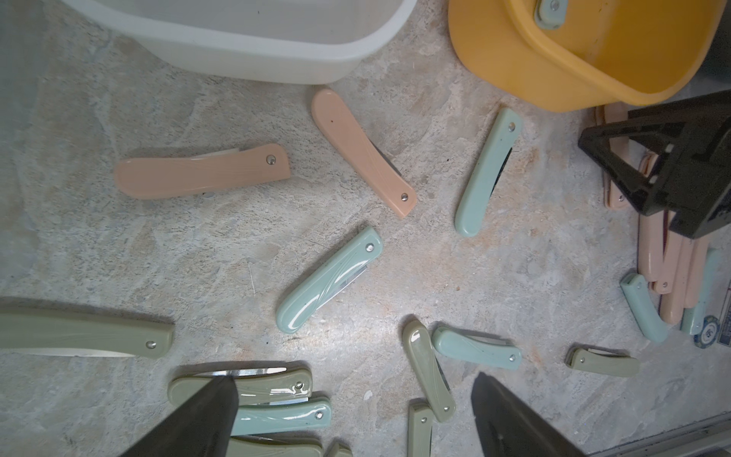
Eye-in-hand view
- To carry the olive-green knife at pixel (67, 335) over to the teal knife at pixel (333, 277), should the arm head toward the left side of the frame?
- No
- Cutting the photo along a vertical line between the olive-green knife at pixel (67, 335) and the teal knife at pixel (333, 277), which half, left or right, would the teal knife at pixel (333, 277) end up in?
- Right
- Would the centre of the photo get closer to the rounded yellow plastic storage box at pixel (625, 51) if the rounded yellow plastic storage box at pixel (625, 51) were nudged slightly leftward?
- Yes
